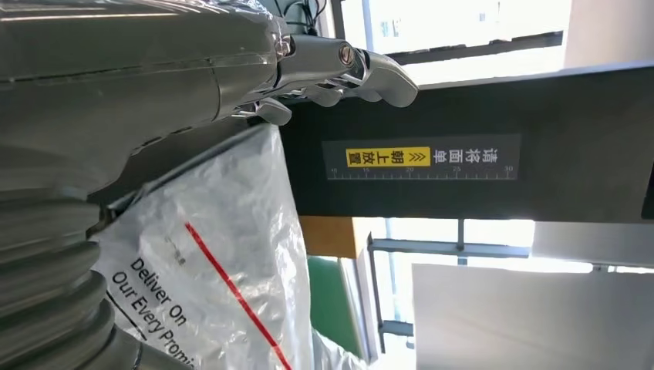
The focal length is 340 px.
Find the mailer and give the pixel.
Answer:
[224,255]

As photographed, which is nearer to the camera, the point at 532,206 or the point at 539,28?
the point at 532,206

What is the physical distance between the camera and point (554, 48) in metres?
2.468

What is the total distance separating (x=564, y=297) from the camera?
9.228 feet

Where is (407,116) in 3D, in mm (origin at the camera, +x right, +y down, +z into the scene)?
(83, -73, 345)

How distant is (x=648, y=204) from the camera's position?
30.9 centimetres

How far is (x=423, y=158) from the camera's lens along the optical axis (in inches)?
14.08

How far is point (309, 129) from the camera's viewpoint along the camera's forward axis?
0.383 m

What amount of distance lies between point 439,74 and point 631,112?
108.70 inches

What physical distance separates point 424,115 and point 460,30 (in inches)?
108.31

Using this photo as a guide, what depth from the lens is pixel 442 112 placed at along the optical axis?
33.3 centimetres

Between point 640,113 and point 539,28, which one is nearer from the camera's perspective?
point 640,113

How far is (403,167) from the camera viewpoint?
0.368 meters

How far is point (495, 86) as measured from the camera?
310mm

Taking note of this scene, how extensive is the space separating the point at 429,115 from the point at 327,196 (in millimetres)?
152

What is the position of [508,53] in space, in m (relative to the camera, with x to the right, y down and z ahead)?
(1.417, -1.046, 2.583)

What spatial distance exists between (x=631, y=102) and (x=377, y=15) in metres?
2.912
